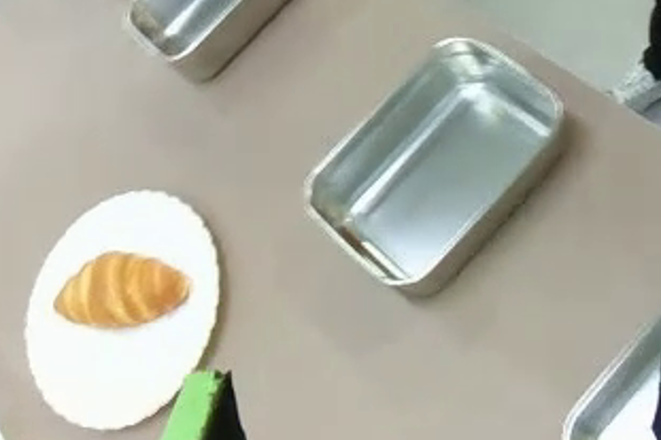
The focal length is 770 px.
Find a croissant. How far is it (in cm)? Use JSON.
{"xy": [122, 288], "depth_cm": 60.9}
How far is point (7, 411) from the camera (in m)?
0.650
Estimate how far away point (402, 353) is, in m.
0.547
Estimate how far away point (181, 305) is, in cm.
61.9
